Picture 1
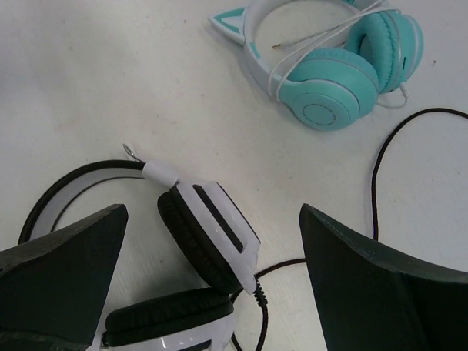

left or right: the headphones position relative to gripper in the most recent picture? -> right
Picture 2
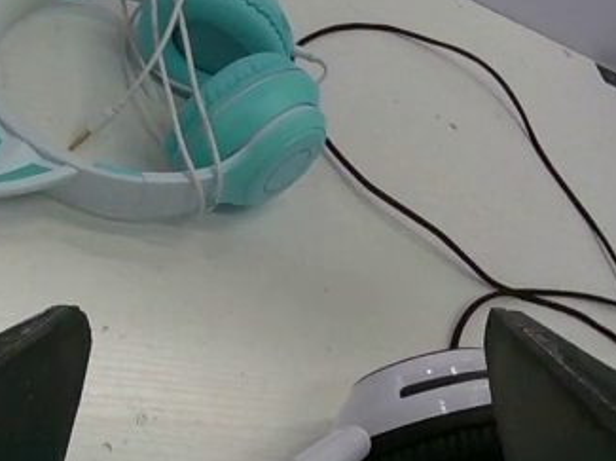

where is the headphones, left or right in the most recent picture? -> left
